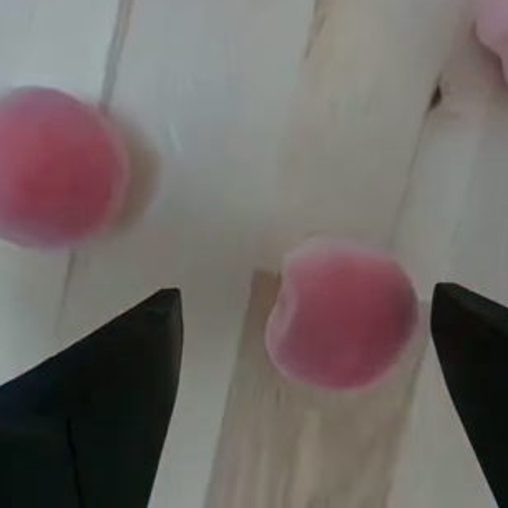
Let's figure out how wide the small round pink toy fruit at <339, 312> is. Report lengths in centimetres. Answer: 2.9
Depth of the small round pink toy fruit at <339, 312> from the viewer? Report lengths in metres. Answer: 0.108
